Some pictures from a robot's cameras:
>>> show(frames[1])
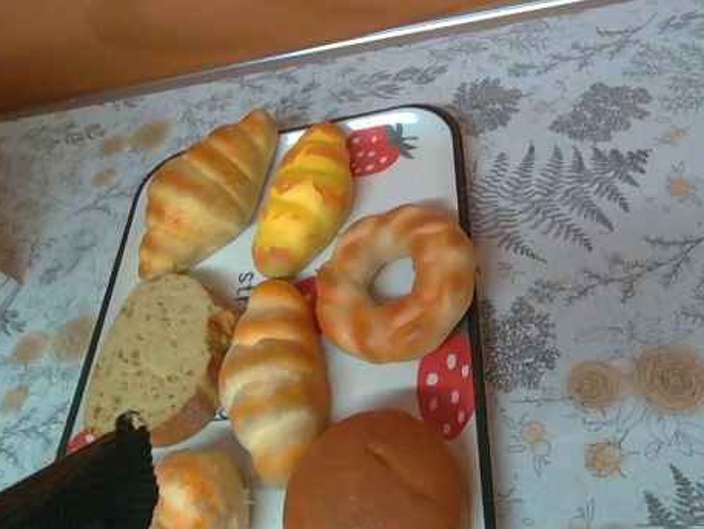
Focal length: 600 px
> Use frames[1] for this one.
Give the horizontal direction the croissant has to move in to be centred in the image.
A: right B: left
A
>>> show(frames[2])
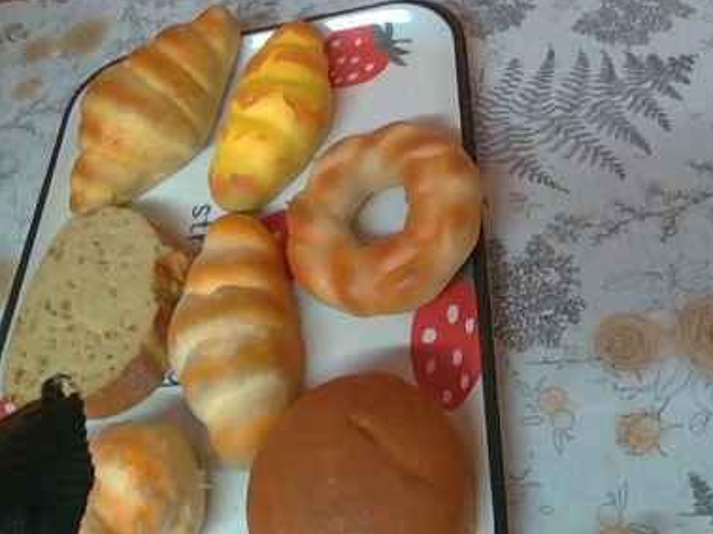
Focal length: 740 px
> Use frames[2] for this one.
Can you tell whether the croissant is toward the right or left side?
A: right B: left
B
